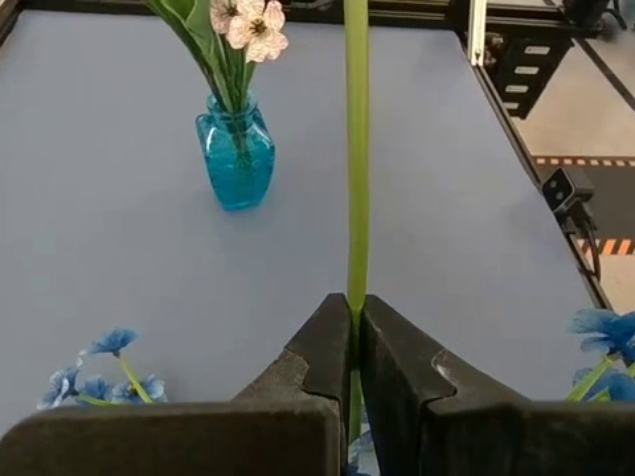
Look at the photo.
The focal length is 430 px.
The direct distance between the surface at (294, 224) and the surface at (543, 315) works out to 27.3 centimeters.
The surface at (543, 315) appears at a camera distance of 43.1 centimeters.
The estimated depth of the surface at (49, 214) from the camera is 44.5 centimeters.
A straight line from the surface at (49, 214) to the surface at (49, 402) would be 25.3 centimeters long.
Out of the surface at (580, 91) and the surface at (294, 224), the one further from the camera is the surface at (580, 91).
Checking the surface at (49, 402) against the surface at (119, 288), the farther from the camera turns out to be the surface at (119, 288).
